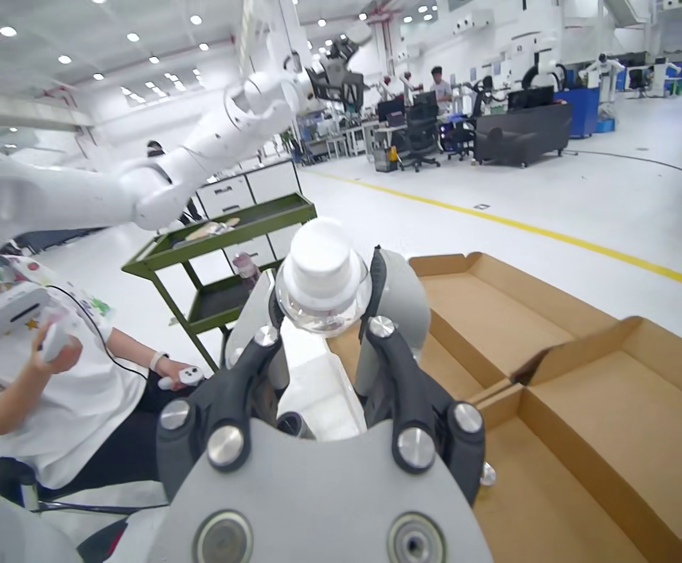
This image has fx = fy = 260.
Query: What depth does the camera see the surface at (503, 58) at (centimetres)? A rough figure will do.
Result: 320 centimetres.
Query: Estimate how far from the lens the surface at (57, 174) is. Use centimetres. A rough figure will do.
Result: Depth: 34 centimetres.
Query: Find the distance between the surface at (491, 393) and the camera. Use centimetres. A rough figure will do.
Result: Around 33 centimetres.
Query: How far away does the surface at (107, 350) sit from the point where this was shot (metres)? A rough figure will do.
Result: Depth: 0.72 metres.
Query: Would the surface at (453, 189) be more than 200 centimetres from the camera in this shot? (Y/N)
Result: Y
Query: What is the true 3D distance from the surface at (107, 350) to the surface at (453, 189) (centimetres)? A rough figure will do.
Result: Straight line: 339 centimetres.
